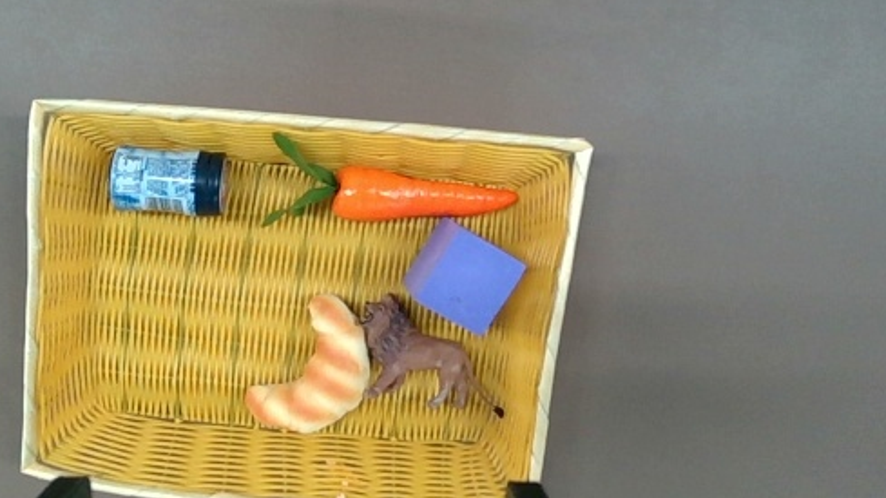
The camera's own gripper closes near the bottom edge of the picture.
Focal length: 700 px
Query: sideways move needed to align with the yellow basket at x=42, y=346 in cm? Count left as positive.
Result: +21.4
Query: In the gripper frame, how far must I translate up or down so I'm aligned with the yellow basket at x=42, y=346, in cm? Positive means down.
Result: +5.8
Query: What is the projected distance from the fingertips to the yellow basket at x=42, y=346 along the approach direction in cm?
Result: 34.8
